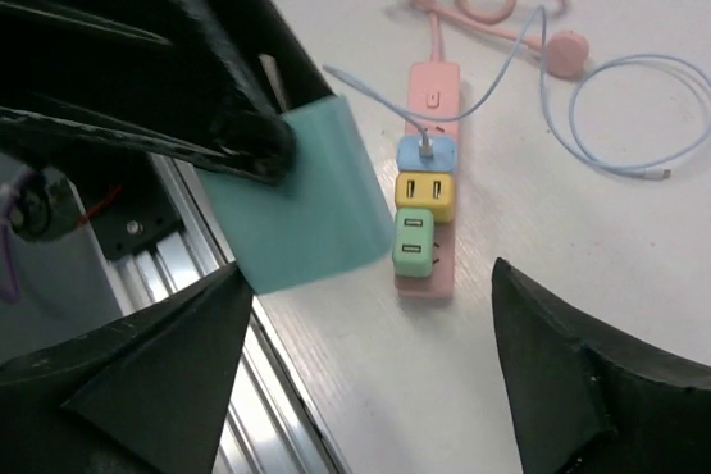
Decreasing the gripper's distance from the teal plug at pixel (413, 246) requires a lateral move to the right.
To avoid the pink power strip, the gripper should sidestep left.
